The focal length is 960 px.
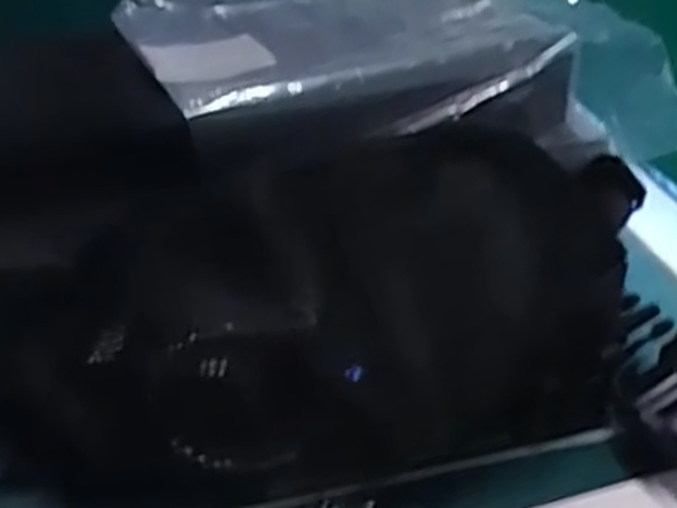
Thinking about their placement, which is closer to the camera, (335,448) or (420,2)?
(335,448)

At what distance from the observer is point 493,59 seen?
0.456 m

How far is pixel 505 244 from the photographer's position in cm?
41.1

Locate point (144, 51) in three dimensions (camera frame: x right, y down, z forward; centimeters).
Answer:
(-9.8, -10.2, 47.9)

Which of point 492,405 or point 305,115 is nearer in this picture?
point 492,405

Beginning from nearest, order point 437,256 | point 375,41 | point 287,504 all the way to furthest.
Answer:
point 287,504 → point 437,256 → point 375,41

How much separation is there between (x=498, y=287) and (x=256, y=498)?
12.9 centimetres

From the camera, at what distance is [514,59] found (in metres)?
0.459

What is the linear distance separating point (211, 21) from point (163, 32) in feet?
0.089

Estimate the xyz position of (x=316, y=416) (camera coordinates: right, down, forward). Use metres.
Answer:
(-0.009, 0.064, 0.378)

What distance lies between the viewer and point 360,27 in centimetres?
52.2

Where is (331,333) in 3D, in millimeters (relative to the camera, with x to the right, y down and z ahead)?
(-3, 32, 388)

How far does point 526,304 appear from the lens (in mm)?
399

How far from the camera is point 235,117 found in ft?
1.387

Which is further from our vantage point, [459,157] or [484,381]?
[459,157]

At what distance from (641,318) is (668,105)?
0.424 ft

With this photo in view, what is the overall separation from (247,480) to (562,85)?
24.7cm

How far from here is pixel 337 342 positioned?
386 mm

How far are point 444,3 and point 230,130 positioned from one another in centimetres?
19.2

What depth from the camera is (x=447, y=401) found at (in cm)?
38.8

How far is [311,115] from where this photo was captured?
1.454 ft

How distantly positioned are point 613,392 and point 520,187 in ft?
0.317

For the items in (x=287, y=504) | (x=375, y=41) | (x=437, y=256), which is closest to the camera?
(x=287, y=504)
